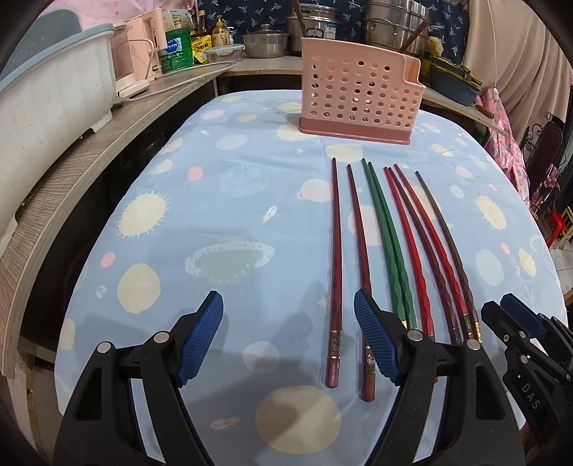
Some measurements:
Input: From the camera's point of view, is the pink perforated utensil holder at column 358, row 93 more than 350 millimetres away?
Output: No
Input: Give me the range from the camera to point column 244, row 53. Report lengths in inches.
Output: ~27.2 inches
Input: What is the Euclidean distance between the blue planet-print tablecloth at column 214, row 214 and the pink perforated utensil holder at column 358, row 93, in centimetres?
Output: ~24.4 centimetres
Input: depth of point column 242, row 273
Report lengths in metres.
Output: ~0.168 metres
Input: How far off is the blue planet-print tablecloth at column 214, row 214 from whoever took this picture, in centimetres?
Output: ~20.6 centimetres
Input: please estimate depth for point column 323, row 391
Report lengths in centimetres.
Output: ~11.5 centimetres
